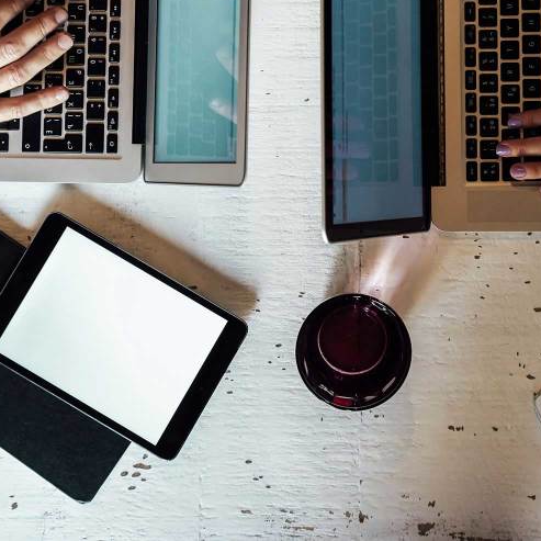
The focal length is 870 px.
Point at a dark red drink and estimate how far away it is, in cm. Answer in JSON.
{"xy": [352, 351], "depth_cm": 76.6}
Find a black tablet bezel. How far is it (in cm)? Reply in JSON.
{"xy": [199, 382], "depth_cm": 77.4}
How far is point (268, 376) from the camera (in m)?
0.812
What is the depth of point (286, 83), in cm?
82.0
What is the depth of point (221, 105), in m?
0.796
